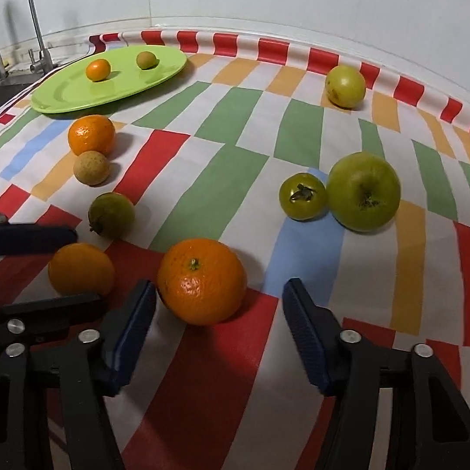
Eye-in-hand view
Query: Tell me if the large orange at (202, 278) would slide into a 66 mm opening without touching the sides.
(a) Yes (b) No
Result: a
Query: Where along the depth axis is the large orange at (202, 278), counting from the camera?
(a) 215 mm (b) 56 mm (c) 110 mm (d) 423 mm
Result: c
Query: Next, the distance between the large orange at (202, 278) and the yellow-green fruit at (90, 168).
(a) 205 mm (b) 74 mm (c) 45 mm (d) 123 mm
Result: d
